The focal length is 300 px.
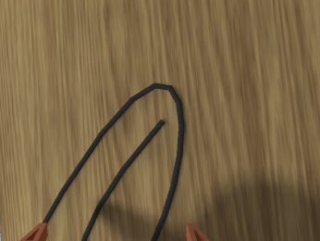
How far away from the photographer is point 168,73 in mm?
207

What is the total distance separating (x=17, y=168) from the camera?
22.9 cm

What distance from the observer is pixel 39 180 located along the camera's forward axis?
22.2cm

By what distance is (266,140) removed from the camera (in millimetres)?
186

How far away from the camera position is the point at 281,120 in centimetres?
18.5

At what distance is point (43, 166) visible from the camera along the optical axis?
223 mm

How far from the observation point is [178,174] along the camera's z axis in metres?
0.20

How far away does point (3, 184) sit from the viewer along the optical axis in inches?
9.08

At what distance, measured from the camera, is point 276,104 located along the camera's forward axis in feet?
0.61

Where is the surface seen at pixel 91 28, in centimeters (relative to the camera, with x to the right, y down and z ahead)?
(-5.1, -6.8, 22.6)
